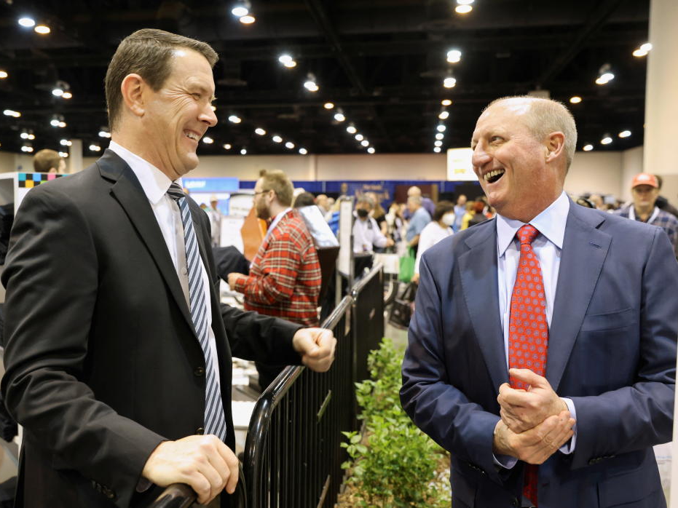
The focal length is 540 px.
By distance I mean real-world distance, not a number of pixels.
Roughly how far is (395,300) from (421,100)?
9023 mm

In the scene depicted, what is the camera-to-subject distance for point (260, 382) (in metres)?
3.87

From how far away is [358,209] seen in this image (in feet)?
30.9

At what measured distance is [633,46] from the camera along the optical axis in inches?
435

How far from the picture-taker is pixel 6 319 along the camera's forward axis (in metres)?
1.14

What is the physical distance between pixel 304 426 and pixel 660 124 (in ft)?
14.3

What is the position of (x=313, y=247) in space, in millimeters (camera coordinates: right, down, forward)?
(-180, -44, 3842)

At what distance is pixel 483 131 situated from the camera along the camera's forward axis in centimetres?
168

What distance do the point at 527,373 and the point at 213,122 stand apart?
1081 millimetres

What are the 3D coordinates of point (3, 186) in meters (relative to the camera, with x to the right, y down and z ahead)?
(-1.89, -0.38, 3.05)

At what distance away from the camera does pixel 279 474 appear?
1.91m

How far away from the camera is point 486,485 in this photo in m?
1.55

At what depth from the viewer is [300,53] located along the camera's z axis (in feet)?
35.6

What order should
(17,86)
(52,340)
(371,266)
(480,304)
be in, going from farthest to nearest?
1. (17,86)
2. (371,266)
3. (480,304)
4. (52,340)

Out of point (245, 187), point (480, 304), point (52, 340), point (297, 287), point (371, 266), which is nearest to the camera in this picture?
point (52, 340)

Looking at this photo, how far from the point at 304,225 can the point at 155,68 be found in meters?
2.47

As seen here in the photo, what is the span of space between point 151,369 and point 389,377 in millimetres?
3235

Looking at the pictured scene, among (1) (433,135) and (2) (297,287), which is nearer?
(2) (297,287)

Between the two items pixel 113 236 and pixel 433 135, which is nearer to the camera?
pixel 113 236

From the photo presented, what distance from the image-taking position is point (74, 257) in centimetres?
115

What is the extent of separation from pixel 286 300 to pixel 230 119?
14.4 metres

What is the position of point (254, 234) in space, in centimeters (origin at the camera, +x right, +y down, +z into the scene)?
(-80, -18, 513)

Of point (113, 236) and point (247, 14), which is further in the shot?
point (247, 14)
